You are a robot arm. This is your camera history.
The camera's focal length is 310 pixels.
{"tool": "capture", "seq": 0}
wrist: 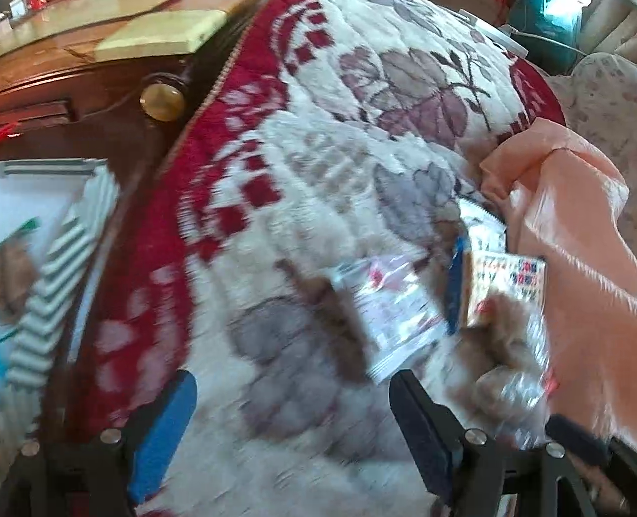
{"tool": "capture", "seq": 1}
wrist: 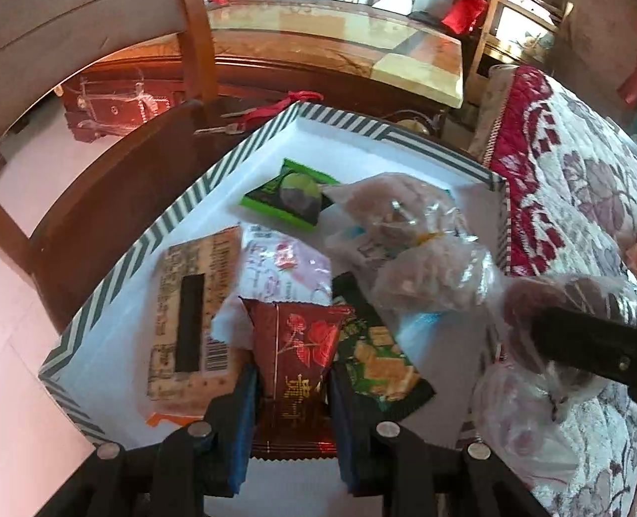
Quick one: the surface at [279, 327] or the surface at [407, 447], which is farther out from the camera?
The surface at [279, 327]
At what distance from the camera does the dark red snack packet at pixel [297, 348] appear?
~111mm
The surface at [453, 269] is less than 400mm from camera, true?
Yes
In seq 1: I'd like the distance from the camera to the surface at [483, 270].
~156mm
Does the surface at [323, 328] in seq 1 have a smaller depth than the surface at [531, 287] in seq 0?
Yes
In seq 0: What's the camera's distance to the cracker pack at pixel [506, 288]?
~212mm
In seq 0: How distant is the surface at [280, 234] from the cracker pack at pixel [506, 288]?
~181mm
